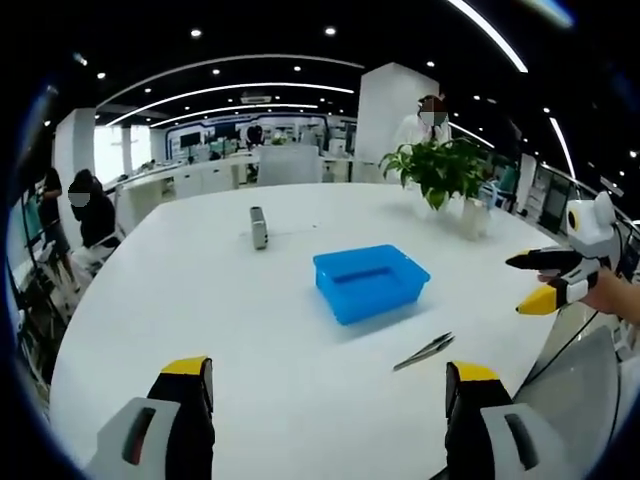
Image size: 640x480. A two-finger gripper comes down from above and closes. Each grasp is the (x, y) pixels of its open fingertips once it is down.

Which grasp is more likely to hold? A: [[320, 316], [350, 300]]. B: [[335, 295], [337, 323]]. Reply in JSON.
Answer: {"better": "A", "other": "off_balance"}

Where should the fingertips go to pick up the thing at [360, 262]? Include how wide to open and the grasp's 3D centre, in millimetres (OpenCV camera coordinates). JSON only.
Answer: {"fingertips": [[318, 312], [345, 292]], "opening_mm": 60, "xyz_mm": [2, 63, 307]}

